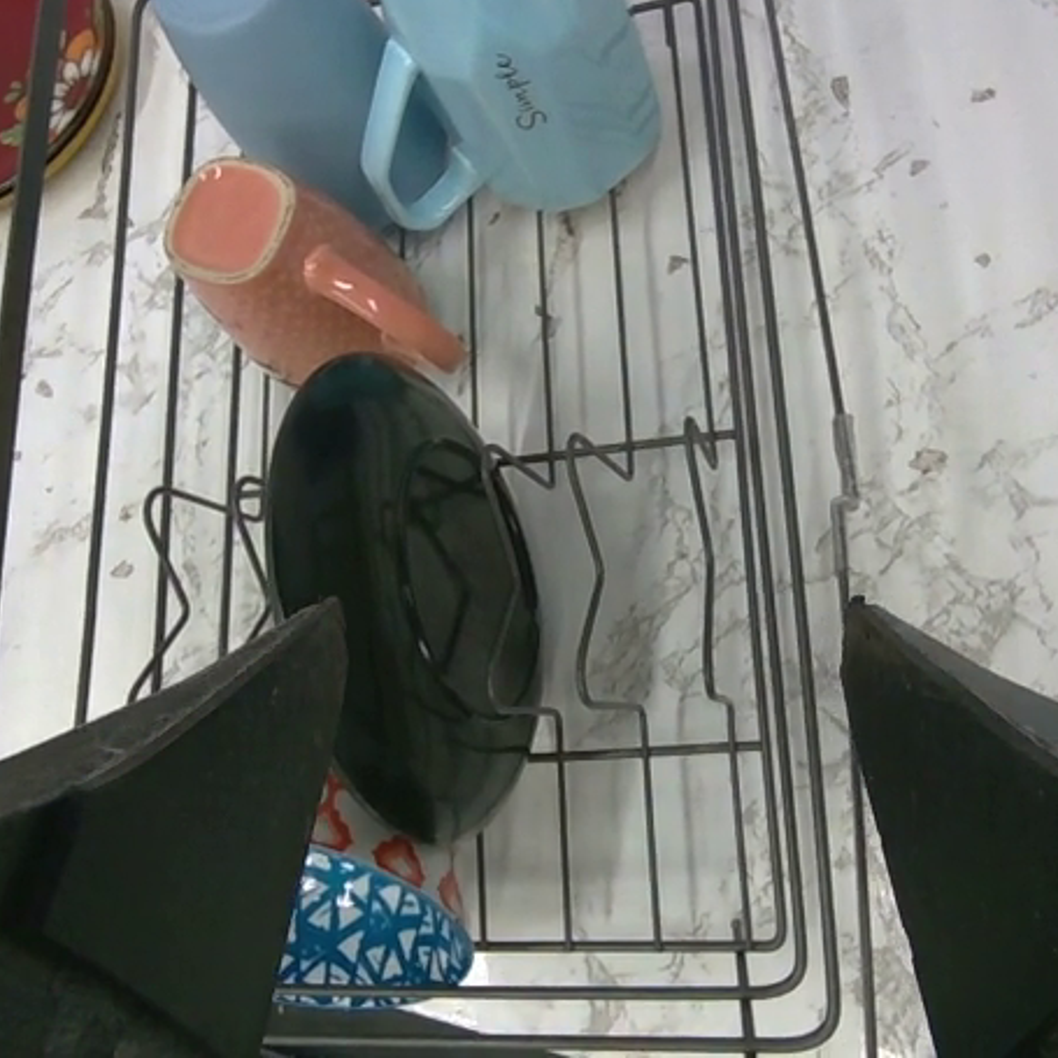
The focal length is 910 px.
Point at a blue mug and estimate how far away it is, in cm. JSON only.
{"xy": [517, 29], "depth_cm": 27.8}
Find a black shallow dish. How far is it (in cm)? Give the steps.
Pixel: (387, 522)
Opposite edges: (327, 366), (489, 814)
Size in pixels = √((489 - 327)² + (814 - 366)²) = 476 px
True size ≈ 13.8 cm
Distance from the camera = focal length × true size / size in pixels = 910 × 13.8 / 476 = 26.4 cm
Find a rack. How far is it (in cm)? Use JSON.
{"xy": [649, 877], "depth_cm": 32.0}
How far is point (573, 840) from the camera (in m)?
0.328
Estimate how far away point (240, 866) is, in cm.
10.6
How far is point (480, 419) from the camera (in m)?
0.374
